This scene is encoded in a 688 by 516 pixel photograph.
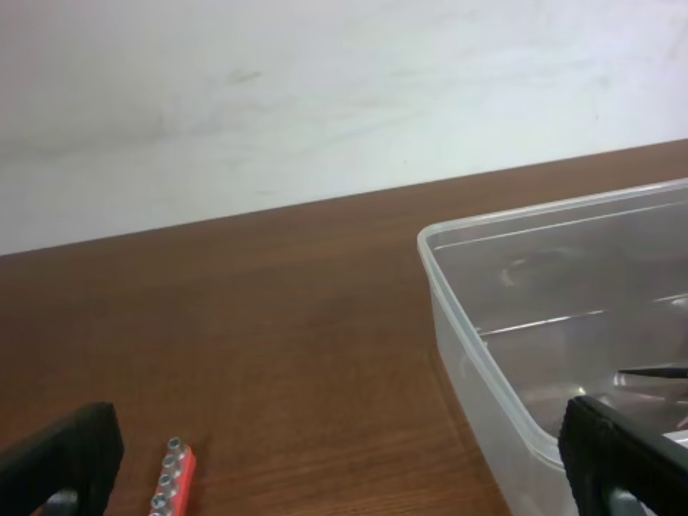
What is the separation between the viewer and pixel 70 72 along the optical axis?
532 millimetres

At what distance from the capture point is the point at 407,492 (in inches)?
10.23

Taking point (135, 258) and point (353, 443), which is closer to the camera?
point (353, 443)

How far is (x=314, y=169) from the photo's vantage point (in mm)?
614

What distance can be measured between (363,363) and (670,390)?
202 mm

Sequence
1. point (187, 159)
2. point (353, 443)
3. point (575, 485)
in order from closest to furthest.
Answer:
point (575, 485)
point (353, 443)
point (187, 159)

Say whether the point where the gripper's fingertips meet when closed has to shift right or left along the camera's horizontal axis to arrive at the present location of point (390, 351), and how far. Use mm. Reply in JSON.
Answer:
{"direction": "right", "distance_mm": 37}

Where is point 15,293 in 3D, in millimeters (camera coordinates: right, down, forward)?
(-375, 40, 527)

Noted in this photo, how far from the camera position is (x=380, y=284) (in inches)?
17.34

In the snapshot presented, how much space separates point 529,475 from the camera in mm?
195

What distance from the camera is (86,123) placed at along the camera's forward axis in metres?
0.558

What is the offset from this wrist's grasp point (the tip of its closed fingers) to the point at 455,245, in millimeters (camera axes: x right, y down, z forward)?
(76, -42, 220)

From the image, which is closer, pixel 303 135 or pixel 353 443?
pixel 353 443

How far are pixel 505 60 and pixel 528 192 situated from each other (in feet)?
0.550

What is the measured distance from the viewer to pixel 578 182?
0.575m

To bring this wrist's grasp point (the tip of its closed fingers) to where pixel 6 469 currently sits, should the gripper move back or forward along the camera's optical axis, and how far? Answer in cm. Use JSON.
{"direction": "back", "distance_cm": 3.0}

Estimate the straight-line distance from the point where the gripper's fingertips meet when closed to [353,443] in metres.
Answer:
0.215

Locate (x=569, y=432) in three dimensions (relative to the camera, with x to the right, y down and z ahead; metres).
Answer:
(0.045, 0.035, 0.092)

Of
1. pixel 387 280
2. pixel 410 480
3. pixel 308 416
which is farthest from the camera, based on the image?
pixel 387 280

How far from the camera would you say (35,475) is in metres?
0.070

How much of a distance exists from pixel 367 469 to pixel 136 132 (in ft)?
1.593

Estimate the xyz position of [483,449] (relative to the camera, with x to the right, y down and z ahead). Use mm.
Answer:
(82, 112, 272)

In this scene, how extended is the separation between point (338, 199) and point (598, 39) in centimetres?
38.3

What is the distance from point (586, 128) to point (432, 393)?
491 mm

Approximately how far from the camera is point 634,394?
11.65 inches

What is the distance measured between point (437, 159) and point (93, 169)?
1.454ft

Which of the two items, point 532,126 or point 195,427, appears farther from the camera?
point 532,126
